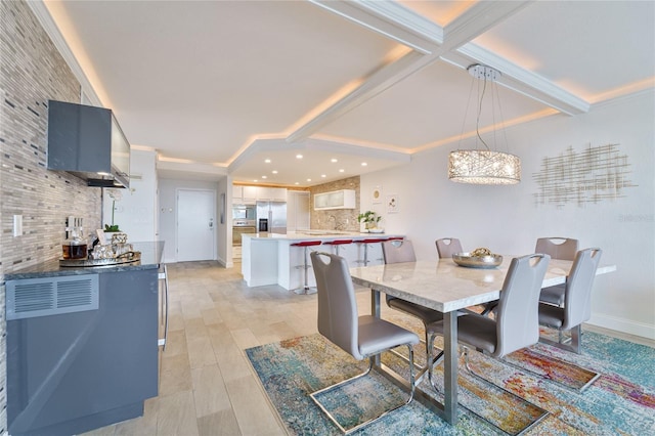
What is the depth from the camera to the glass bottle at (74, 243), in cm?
180.5
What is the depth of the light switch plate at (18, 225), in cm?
148.5
